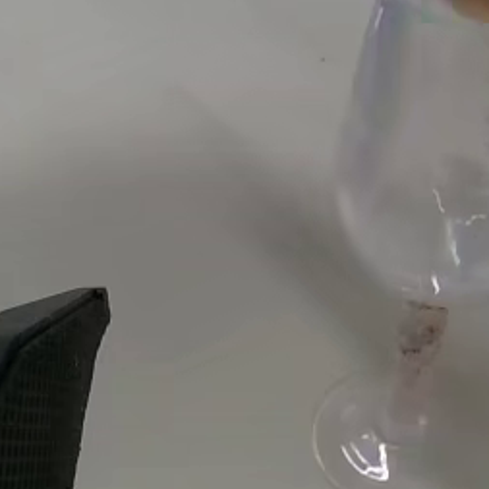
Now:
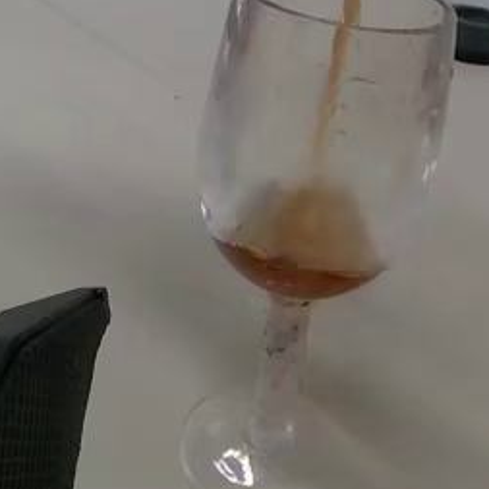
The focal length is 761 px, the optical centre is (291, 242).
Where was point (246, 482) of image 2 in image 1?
[375, 474]
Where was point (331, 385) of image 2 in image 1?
[467, 378]
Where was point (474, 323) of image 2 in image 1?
out of view
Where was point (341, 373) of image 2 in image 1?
[478, 366]
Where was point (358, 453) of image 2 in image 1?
out of view
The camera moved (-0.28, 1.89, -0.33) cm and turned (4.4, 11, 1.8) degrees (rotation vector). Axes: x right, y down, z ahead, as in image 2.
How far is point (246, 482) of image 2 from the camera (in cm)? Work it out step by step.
In image 1: (375, 474)
Lens distortion: small
Corrected for the turn = (375, 474) rotated by (-4.4, -11, -1.8) degrees = (237, 538)
Disparity in y = 538 − 482 = 56 px
Pixels from centre = 538 − 242 = 296 px
Depth = (focal length × move down − pixels from centre × move ahead) / disparity = (761 × 1.89 − 296 × (-0.33)) / 56 = (1438.29 − (-97.68)) / 56 = 1535.97 / 56 = 27.4 cm
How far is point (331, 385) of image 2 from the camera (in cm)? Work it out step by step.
In image 1: (467, 378)
Lens distortion: small
Corrected for the turn = (467, 378) rotated by (-4.4, -11, -1.8) degrees = (324, 432)
Disparity in y = 432 − 385 = 47 px
Pixels from centre = 432 − 242 = 190 px
Depth = (focal length × move down − pixels from centre × move ahead) / disparity = (761 × 1.89 − 190 × (-0.33)) / 47 = (1438.29 − (-62.7)) / 47 = 1500.99 / 47 = 31.9 cm
